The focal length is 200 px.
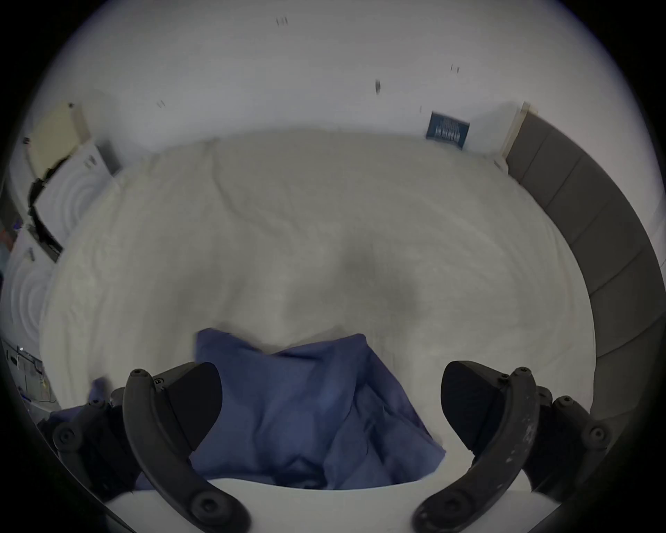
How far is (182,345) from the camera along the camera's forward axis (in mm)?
207

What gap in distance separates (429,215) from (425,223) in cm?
3.1

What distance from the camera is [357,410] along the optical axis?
181mm

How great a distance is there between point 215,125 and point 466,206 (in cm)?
99.6

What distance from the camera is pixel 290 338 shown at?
22.5cm

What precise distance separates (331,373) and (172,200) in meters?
0.53

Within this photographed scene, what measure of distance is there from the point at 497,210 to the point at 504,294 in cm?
24.9

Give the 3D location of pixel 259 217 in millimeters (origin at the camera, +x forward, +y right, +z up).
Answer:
(332, -132, 90)

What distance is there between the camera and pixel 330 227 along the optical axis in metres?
0.32

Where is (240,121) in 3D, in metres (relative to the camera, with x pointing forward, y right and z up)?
(0.625, -0.393, 0.616)

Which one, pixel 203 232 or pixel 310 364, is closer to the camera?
pixel 310 364

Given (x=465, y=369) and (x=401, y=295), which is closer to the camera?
(x=465, y=369)

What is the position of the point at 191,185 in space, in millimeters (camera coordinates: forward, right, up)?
(403, -372, 216)

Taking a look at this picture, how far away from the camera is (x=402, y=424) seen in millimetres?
169

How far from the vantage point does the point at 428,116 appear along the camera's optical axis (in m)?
0.56

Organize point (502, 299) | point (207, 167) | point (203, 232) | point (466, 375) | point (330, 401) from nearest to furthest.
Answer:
1. point (466, 375)
2. point (330, 401)
3. point (502, 299)
4. point (203, 232)
5. point (207, 167)

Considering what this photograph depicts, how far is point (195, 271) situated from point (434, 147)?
0.78 metres

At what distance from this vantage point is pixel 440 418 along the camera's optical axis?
0.554 ft

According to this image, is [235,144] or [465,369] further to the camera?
[235,144]

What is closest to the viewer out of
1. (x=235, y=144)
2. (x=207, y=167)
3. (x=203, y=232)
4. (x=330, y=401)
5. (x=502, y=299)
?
(x=330, y=401)

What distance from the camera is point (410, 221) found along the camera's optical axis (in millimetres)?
330

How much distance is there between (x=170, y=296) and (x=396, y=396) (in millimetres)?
352

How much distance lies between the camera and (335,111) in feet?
1.97
